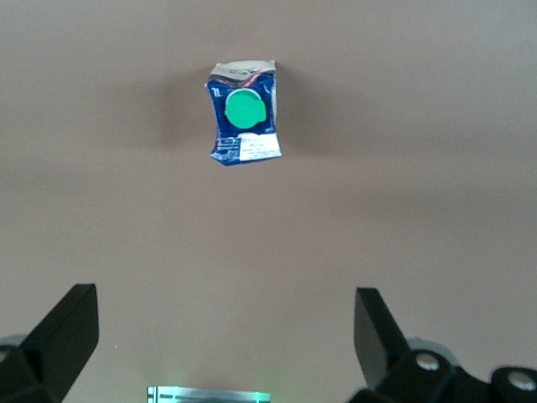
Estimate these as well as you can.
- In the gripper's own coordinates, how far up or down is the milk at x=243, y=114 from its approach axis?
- 55 mm up.
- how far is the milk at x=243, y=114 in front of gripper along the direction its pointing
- 219 mm.
